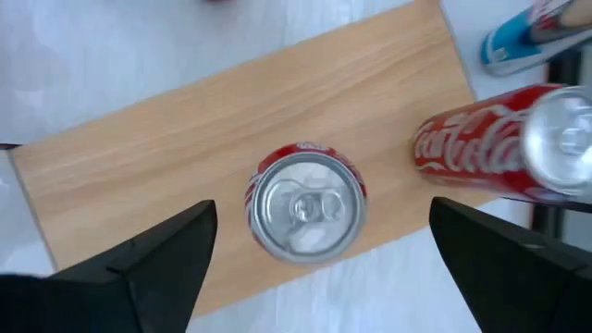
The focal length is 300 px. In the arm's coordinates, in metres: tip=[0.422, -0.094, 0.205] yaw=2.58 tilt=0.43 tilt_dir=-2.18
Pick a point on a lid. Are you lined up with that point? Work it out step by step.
Lid: pixel (558, 124)
Where the gripper would land: (312, 210)
Gap right in the image: about 0.125 m
Gap up in the image: about 0.044 m
Image right, in the arm's axes = (cos(yaw), sin(yaw)) = (cos(2.58), sin(2.58)) = (-0.846, 0.533)
Image up, in the arm's axes = (-sin(yaw), cos(yaw)) = (-0.533, -0.846)
Move = gap right * image right + gap up * image up = 0.125 * (-0.846, 0.533) + 0.044 * (-0.533, -0.846) = (-0.129, 0.029) m
New position = tip + move = (0.422, -0.094) + (-0.129, 0.029) = (0.293, -0.065) m
Length of the move = sqrt((-0.129)^2 + 0.029^2) = 0.132 m
Lined up (within 0.02 m)? 0.132 >= 0.02, so no
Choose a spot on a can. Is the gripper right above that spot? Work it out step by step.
Can: pixel (506, 144)
Where the gripper would land: (312, 210)
Gap right in the image: about 0.109 m
Gap up in the image: about 0.035 m
Image right, in the arm's axes = (cos(yaw), sin(yaw)) = (cos(2.58), sin(2.58)) = (-0.846, 0.533)
Image up, in the arm's axes = (-sin(yaw), cos(yaw)) = (-0.533, -0.846)
Move = gap right * image right + gap up * image up = 0.109 * (-0.846, 0.533) + 0.035 * (-0.533, -0.846) = (-0.111, 0.028) m
New position = tip + move = (0.422, -0.094) + (-0.111, 0.028) = (0.311, -0.066) m
Length of the move = sqrt((-0.111)^2 + 0.028^2) = 0.114 m
Lined up (within 0.02 m)? 0.114 >= 0.02, so no
